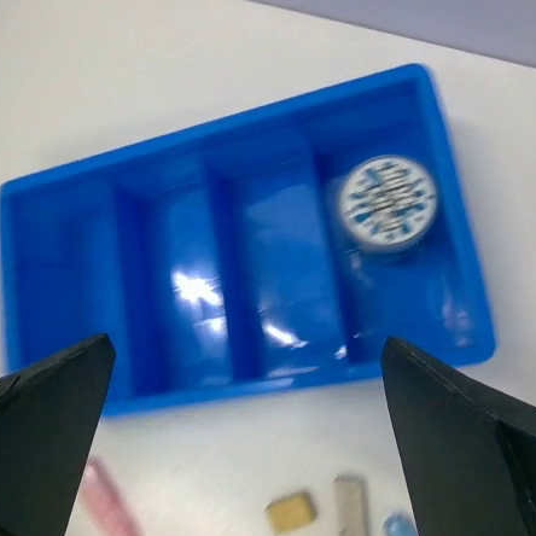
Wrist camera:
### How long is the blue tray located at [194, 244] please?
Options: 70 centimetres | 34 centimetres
34 centimetres

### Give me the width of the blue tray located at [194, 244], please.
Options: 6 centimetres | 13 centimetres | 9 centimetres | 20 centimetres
20 centimetres

